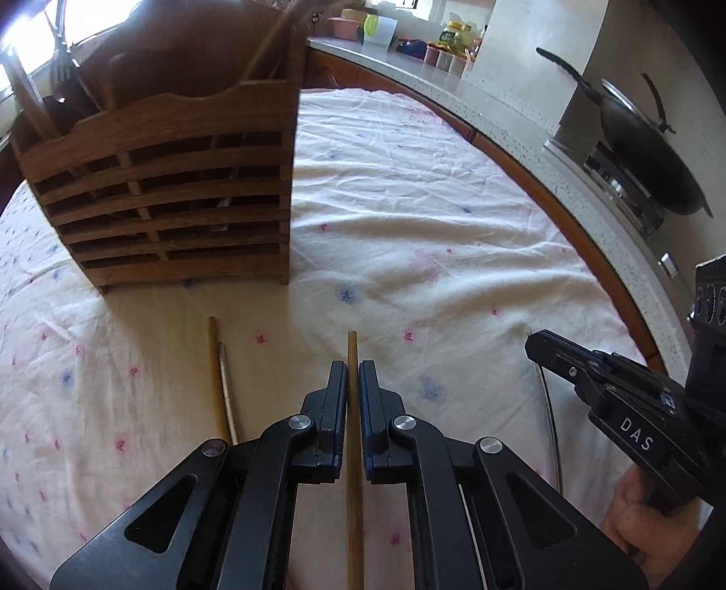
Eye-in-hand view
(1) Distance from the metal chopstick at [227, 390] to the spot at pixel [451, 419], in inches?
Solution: 5 in
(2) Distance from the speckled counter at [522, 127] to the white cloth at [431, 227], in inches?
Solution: 17 in
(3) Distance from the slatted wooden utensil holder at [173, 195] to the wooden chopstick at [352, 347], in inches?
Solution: 4 in
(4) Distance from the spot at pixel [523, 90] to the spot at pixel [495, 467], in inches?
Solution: 33 in
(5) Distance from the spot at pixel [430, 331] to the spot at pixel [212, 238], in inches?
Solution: 5 in
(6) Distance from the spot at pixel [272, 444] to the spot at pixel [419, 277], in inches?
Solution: 6 in
